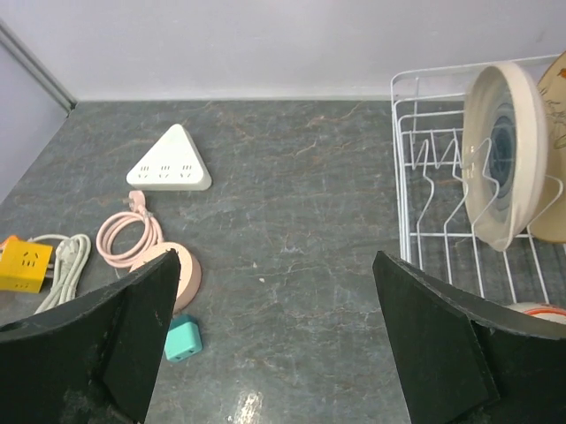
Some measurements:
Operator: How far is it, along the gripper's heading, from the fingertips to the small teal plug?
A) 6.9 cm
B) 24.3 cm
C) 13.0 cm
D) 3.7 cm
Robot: A
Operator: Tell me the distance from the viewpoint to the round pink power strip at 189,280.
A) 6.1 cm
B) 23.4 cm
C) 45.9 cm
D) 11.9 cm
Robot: C
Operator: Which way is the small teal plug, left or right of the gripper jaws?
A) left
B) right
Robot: A
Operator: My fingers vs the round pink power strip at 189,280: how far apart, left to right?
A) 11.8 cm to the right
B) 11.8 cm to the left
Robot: B
